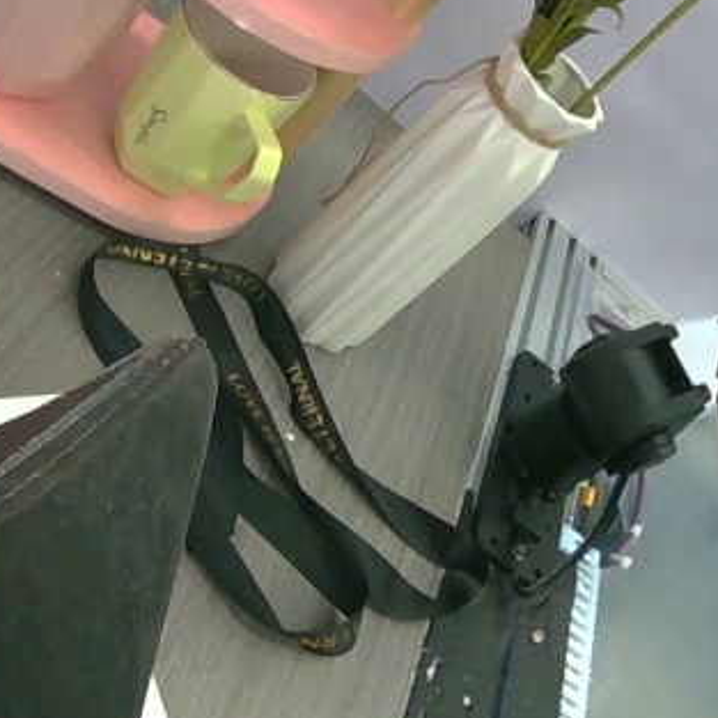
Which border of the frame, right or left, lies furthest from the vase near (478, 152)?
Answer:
left
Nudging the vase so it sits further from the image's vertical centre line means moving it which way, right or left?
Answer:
right
